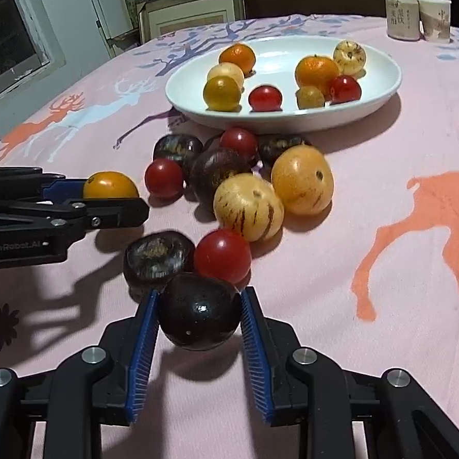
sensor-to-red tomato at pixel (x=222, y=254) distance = 15.7 cm
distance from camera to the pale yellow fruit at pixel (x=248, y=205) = 16.6 cm
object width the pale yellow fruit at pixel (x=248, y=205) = 4.0 cm
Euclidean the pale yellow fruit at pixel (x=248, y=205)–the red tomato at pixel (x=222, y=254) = 3.0 cm
